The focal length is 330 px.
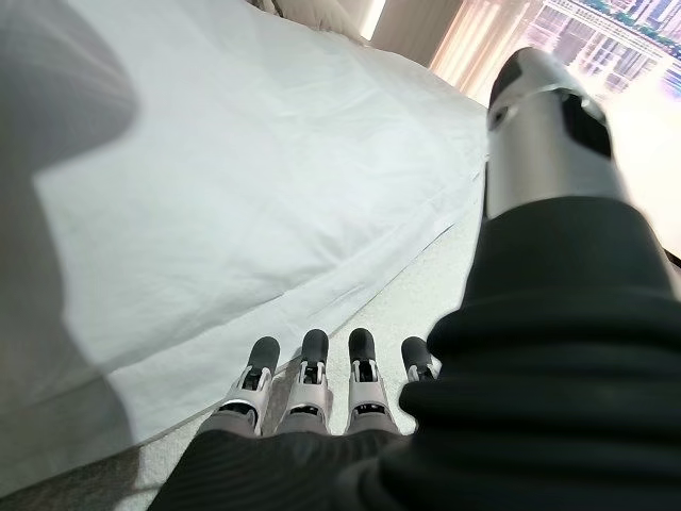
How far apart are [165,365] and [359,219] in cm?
23.0

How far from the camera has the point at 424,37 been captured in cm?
264.4

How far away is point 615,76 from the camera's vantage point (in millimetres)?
2257

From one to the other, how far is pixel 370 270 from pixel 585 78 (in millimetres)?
2974

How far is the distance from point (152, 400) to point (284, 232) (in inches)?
6.46

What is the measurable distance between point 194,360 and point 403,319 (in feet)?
0.554

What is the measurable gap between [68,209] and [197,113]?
19.8cm

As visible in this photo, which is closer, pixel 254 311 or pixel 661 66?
pixel 254 311

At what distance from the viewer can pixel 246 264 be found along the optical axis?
26.7 cm

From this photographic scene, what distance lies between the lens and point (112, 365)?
0.199 metres

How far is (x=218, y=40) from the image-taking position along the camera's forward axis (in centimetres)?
55.6

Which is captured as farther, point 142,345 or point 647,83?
point 647,83

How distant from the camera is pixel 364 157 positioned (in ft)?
1.550

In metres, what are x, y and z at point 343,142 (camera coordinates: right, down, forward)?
(0.006, -0.174, 0.480)

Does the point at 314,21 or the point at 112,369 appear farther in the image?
the point at 314,21

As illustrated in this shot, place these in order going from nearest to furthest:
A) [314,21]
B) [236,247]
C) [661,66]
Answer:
1. [236,247]
2. [314,21]
3. [661,66]

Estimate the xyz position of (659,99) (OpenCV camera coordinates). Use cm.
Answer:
(217.5, -110.2, 221.3)

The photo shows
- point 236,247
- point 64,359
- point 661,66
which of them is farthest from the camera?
point 661,66

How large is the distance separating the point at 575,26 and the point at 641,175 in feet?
4.007

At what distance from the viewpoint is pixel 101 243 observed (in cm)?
23.8

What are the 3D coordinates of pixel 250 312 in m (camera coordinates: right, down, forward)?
(-0.068, 0.040, 0.252)

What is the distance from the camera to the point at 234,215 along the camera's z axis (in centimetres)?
29.4

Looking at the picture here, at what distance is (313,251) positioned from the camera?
0.301 m
